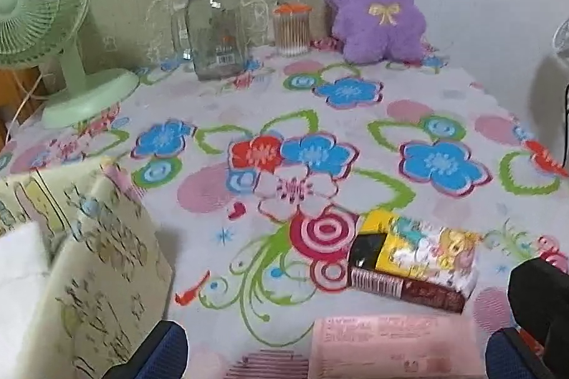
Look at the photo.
Starting at the middle of the photo, does the path to the pink tissue pack seen at (393, 347) head towards or away from the right border?
1) away from
2) towards
2) towards

If claim one is that the yellow cartoon-printed pack seen at (418, 263) is narrower than the purple plush and claim two is that the yellow cartoon-printed pack seen at (418, 263) is wider than the purple plush, which is mistaken, claim two or claim one?
1) claim one
2) claim two
2) claim two

Swinging the camera right or left: which one points it more at the pink tissue pack seen at (393, 347)?
1) right
2) left
1) right

Would a depth camera at this viewpoint give the purple plush a lesser depth reading than the yellow cartoon-printed pack seen at (418, 263)?
1) no
2) yes
1) no

